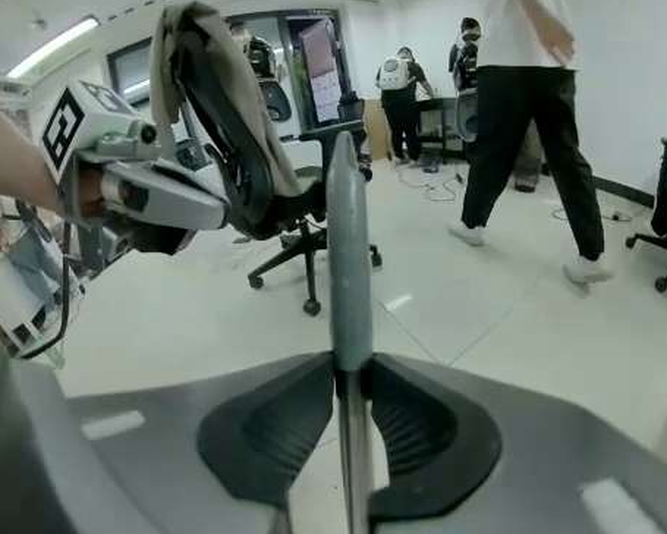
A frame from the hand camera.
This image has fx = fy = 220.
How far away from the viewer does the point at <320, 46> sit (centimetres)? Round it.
About 257 centimetres.
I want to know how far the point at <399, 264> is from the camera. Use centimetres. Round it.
About 100 centimetres.
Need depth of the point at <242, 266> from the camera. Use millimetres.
About 1287 millimetres.
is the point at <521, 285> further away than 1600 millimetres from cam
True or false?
False.
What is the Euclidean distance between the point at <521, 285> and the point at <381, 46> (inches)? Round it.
About 150 inches.
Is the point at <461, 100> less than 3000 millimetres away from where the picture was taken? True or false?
True.
